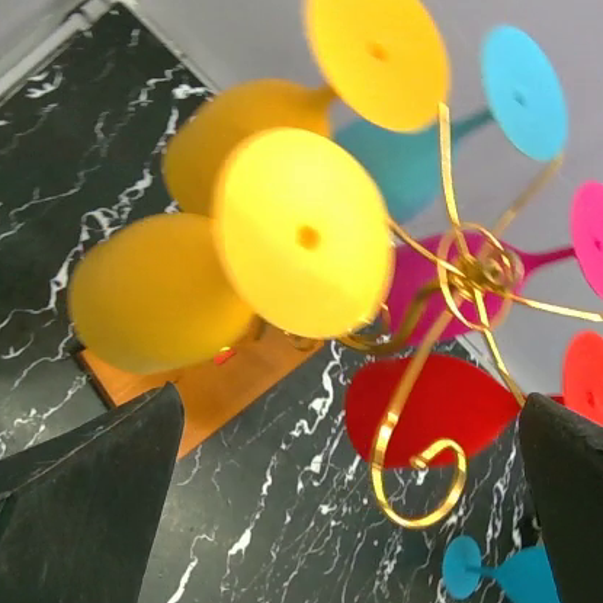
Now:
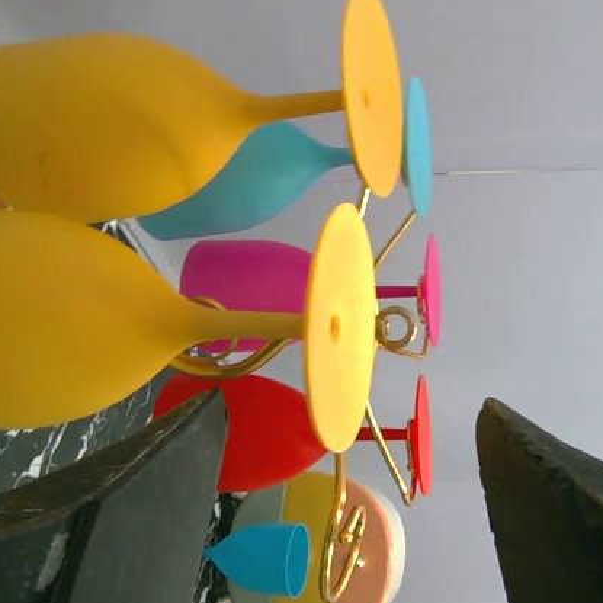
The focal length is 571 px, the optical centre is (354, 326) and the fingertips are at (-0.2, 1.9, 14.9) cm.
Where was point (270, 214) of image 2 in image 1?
[420, 204]
